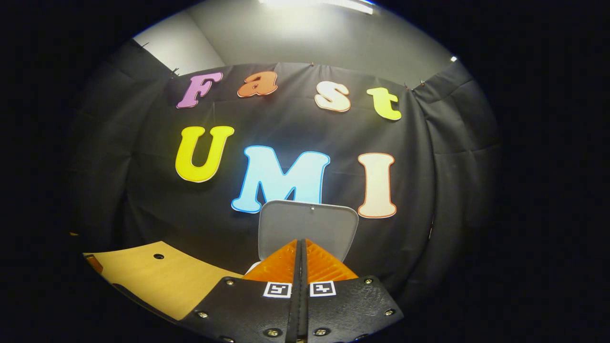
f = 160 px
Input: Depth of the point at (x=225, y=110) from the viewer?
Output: Close to 612 millimeters.
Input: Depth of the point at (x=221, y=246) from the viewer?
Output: Close to 486 millimeters.
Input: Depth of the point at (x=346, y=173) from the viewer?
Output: Close to 561 millimeters.
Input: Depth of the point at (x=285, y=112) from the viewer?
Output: Close to 619 millimeters.
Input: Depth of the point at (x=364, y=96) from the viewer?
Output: Close to 649 millimeters.
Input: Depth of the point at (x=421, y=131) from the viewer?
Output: Close to 595 millimeters.
